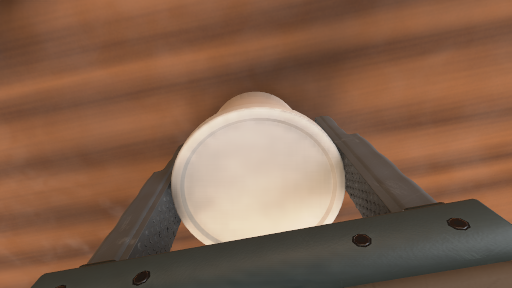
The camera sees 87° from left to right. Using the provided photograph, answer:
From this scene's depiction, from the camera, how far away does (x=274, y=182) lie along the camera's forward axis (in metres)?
0.145

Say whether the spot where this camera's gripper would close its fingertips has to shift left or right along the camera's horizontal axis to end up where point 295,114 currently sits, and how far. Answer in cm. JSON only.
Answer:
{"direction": "right", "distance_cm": 1.9}

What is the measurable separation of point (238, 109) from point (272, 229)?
0.074m

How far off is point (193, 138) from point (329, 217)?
87 mm

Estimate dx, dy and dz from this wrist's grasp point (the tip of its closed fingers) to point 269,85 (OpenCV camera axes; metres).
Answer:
(0.011, -0.047, 0.009)

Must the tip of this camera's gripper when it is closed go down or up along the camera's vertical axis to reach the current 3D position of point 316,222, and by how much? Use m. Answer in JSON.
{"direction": "down", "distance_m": 0.045}

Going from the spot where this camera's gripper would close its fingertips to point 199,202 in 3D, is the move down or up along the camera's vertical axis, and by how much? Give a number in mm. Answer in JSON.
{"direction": "down", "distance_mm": 32}

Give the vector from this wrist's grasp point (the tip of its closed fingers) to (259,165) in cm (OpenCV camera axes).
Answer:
(0.2, 1.1, -6.7)

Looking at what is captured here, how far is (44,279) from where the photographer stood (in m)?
0.079

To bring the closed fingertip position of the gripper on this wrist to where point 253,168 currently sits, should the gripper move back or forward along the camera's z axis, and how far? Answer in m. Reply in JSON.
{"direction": "back", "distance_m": 0.067}

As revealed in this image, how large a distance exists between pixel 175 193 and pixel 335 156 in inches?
3.40

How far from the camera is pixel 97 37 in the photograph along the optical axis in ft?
0.662

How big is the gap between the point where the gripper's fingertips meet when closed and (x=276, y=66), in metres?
0.063

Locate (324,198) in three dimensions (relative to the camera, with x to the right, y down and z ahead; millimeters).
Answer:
(38, 30, 149)

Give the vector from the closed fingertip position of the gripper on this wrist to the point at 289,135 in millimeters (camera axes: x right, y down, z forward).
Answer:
(17, -4, -73)

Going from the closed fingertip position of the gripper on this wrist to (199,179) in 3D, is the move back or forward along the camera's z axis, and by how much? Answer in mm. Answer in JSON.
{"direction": "back", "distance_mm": 65}

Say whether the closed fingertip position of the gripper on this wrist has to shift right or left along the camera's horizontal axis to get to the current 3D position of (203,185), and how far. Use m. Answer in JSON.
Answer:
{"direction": "left", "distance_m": 0.028}

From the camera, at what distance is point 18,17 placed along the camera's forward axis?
19.6cm

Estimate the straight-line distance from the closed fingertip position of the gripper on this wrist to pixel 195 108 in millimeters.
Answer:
60

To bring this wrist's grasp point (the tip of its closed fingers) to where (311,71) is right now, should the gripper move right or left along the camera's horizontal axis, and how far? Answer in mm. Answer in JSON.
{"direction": "right", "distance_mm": 44}
